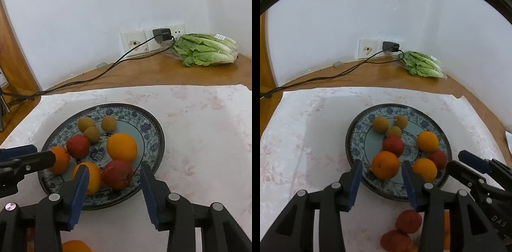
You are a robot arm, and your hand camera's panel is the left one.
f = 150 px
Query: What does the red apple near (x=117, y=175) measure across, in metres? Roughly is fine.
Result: I'd say 0.03 m.
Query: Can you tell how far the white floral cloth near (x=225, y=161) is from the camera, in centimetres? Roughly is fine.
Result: 14 cm or so.
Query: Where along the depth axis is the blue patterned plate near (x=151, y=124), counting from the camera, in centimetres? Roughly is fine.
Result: 20 cm, roughly.
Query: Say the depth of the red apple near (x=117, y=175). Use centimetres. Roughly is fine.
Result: Close to 14 cm.
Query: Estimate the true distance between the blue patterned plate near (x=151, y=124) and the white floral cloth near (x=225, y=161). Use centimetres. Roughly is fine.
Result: That's roughly 11 cm.
